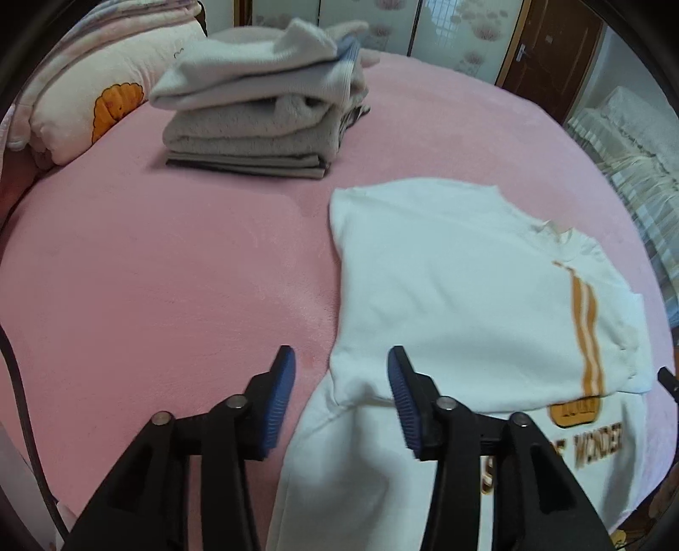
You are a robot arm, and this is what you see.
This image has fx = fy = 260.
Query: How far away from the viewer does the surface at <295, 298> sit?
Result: Its depth is about 18.7 cm.
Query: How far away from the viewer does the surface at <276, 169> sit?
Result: Its depth is about 26.5 cm.
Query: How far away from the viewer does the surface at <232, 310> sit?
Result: Its depth is about 17.7 cm.
